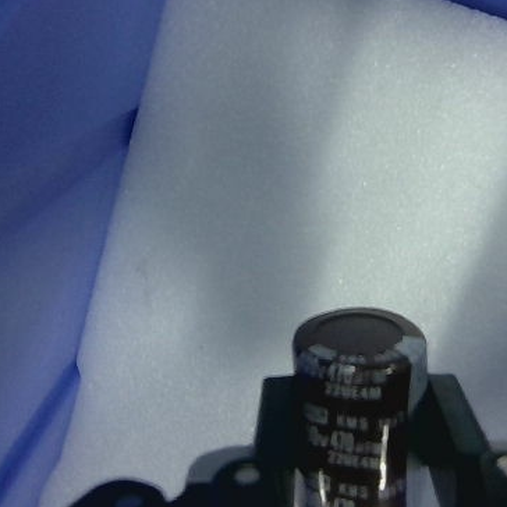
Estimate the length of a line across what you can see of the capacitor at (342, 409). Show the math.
Real span ≈ 2.5 cm
Edges: (295, 409), (414, 409)
Apparent span = 414 − 295 = 119 px
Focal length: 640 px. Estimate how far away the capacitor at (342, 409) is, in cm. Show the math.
Distance = focal length × real span ÷ apparent span = 640 × 2.5 ÷ 119 = 13.4 cm
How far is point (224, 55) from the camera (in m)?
0.198
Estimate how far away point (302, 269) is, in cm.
21.5
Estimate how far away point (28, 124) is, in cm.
12.6
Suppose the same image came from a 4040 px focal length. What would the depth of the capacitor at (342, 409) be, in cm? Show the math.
Distance = focal length × real span ÷ apparent span = 4040 × 2.5 ÷ 119 = 84.9 cm
